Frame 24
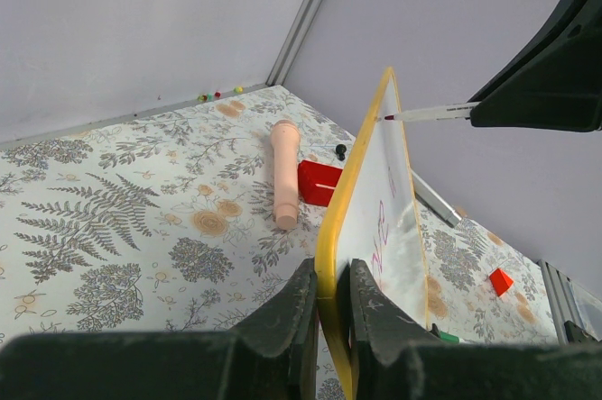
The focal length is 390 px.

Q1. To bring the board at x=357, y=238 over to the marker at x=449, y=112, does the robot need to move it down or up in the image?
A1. Up

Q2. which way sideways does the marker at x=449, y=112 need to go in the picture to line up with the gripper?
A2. Left

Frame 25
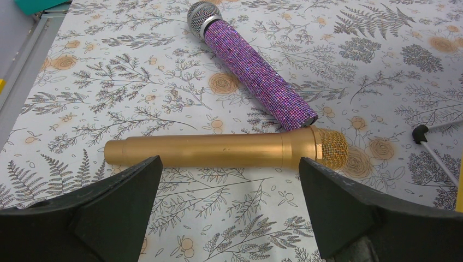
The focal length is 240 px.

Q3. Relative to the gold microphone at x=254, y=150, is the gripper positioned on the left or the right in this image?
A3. Left

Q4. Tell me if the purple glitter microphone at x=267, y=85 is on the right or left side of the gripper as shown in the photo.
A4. Right

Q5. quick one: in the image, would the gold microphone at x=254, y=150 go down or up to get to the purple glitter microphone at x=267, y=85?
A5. Up

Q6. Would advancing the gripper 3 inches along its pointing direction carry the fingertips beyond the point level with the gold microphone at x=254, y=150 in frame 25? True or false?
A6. True

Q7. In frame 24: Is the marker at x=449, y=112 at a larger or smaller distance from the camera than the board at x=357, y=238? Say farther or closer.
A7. Farther

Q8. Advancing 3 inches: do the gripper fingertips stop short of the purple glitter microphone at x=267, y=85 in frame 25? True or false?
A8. True

